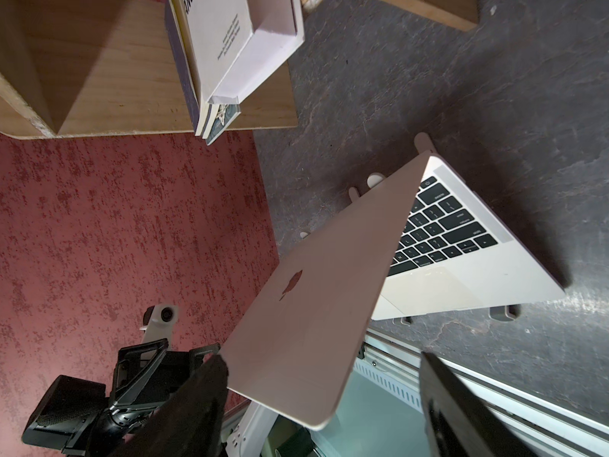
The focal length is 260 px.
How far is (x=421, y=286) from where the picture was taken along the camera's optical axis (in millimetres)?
365

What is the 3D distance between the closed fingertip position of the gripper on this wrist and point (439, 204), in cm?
22.2

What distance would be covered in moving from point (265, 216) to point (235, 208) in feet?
0.359

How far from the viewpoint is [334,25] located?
0.445 meters

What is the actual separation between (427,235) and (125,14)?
1.839ft

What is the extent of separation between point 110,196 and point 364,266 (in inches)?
29.55

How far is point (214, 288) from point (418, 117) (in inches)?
27.87

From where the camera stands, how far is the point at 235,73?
241 millimetres

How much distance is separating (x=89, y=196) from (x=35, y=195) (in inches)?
3.65

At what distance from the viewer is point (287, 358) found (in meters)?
0.161

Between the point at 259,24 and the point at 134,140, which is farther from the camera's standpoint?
the point at 134,140

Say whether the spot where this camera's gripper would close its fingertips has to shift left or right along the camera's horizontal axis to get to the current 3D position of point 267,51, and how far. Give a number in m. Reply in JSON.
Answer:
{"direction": "left", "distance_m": 0.037}

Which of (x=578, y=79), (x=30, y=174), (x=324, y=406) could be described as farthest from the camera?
(x=30, y=174)

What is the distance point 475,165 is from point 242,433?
61.1cm

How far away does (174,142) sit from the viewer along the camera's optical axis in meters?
0.756

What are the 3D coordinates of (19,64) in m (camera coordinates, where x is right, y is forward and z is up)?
(-0.322, 0.306, 0.173)

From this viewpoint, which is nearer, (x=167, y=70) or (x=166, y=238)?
(x=167, y=70)

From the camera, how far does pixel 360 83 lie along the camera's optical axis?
1.406ft

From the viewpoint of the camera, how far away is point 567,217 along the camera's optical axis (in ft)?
0.814

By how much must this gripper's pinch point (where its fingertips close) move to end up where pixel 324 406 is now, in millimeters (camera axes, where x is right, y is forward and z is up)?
(2, 11, -19)

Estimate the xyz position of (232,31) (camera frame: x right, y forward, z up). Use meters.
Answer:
(-0.057, 0.208, 0.148)

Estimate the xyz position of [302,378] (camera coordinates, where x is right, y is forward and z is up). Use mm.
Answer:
(0, 132, -71)

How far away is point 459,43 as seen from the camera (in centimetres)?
29.4

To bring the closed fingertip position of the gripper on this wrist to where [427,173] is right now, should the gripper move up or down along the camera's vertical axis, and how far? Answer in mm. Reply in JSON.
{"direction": "up", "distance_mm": 98}

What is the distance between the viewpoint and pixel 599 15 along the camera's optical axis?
0.665 ft

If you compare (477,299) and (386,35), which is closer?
(477,299)

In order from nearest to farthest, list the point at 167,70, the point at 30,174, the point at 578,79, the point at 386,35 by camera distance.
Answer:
the point at 578,79 < the point at 386,35 < the point at 167,70 < the point at 30,174
